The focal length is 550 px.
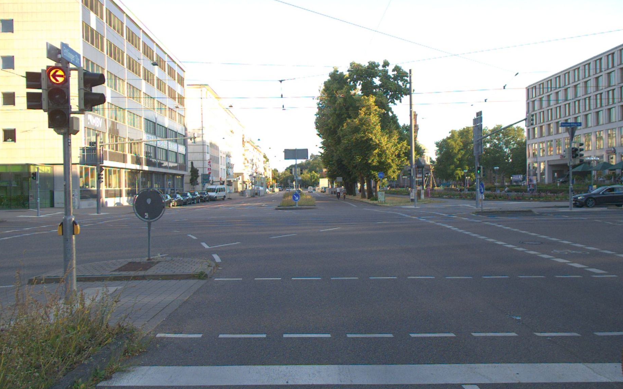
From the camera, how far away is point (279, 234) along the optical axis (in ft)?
60.6

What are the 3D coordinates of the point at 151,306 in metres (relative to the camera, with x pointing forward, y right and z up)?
(7.42, -2.15, -1.44)

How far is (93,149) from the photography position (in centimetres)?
4568

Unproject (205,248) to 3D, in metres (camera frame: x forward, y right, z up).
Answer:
(14.79, -2.84, -1.40)

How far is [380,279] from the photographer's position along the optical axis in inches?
377

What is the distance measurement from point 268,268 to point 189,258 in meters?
1.89

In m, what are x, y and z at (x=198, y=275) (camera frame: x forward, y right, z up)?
(9.73, -2.00, -1.38)

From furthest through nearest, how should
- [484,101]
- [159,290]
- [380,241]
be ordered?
[484,101] → [380,241] → [159,290]

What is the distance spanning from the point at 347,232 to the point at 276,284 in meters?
9.88

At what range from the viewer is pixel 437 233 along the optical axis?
59.6ft

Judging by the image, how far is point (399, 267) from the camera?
11298 mm

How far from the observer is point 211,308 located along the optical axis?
7288 mm

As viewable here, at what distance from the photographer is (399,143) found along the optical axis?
6013cm

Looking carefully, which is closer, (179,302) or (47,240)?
(179,302)

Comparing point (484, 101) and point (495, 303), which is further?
point (484, 101)

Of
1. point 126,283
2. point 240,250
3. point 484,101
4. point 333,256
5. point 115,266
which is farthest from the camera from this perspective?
point 484,101

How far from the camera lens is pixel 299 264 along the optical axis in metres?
11.7

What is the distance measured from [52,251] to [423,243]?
34.0 feet

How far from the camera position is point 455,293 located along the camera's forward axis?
27.6 feet

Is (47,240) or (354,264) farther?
(47,240)

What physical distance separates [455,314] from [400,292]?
1.55 m

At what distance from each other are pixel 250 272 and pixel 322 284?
194 centimetres

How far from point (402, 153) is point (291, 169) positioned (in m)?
19.5
